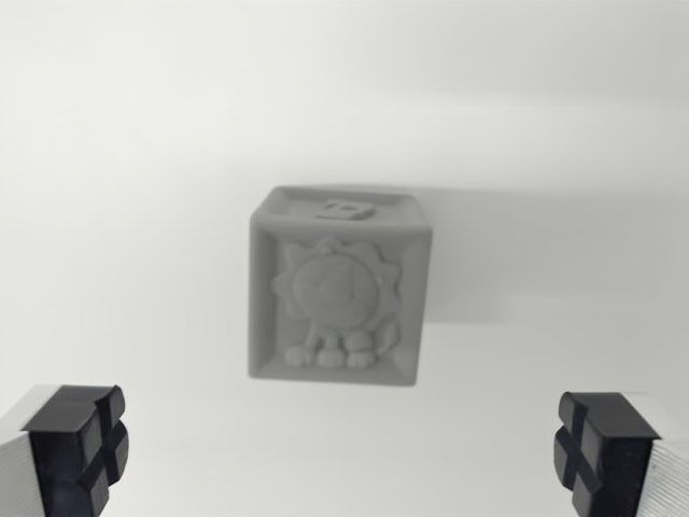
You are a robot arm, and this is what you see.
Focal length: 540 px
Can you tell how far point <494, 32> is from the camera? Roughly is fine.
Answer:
~19 centimeters
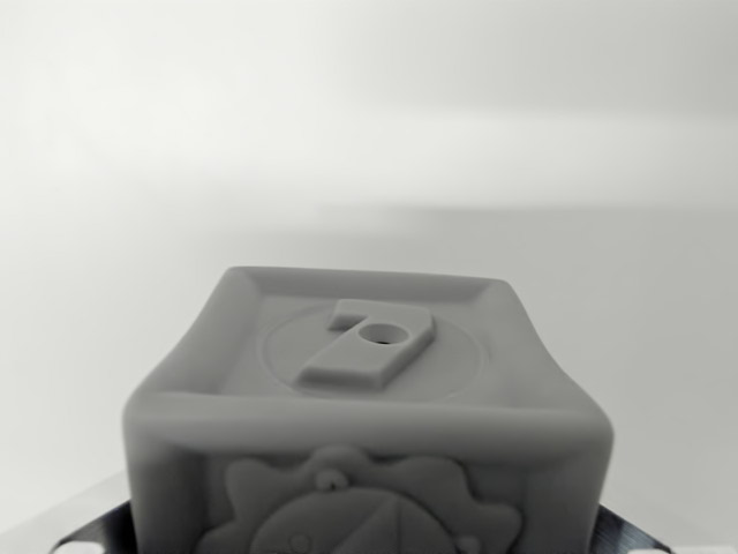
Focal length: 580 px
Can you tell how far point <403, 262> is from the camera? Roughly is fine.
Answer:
~17 centimeters
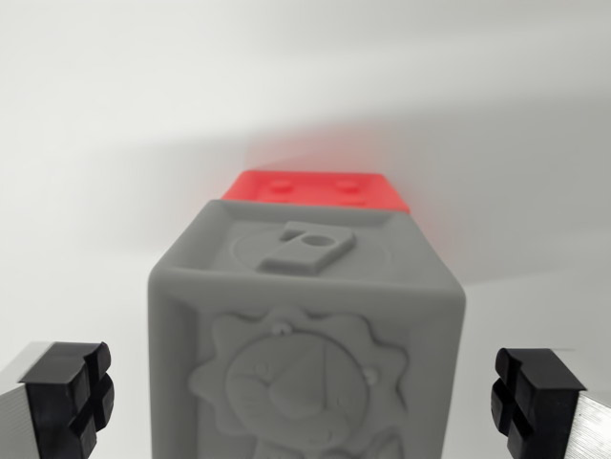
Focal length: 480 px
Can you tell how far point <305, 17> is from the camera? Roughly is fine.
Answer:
~17 centimeters
